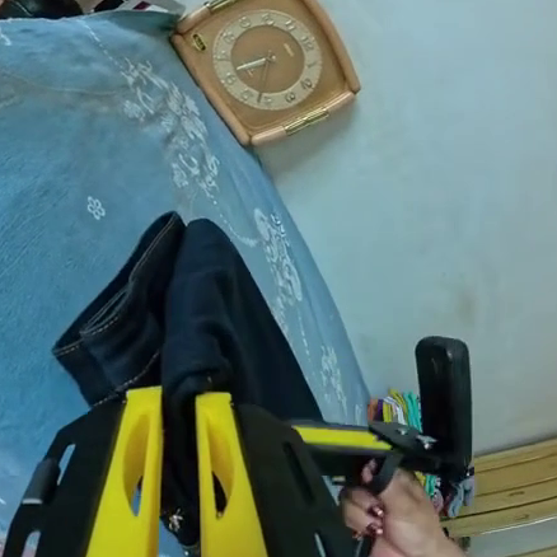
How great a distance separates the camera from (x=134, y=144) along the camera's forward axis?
600 mm

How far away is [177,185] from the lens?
0.697 m

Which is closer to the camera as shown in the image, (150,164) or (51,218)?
(51,218)

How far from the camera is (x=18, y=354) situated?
0.796ft

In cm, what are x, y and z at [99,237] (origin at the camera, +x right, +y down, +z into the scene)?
(-21.0, -6.1, 40.7)

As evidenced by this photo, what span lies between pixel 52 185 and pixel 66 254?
0.306 ft

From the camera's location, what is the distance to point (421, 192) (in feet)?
5.136

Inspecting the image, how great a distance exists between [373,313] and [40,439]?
1812 mm

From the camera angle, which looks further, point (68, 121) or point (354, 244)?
point (354, 244)

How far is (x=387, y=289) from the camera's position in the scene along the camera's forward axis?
182.8 cm

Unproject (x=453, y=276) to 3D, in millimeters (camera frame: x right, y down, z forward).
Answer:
(861, -59, 1747)

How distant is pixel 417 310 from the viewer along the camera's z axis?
73.71 inches

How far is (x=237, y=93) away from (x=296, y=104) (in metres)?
0.216

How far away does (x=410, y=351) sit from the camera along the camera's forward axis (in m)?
2.013

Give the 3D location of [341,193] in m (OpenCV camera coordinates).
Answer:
(0.277, -0.370, 1.603)

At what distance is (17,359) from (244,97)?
129.5cm

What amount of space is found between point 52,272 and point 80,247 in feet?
0.197

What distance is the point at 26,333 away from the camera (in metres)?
0.257

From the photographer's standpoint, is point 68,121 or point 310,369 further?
point 310,369

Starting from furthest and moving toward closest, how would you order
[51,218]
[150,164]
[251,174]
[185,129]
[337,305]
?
[337,305]
[251,174]
[185,129]
[150,164]
[51,218]

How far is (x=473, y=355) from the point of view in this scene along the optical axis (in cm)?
197.6

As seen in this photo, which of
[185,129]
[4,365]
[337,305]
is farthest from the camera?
[337,305]

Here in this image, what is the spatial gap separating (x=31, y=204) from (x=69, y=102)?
0.242 meters
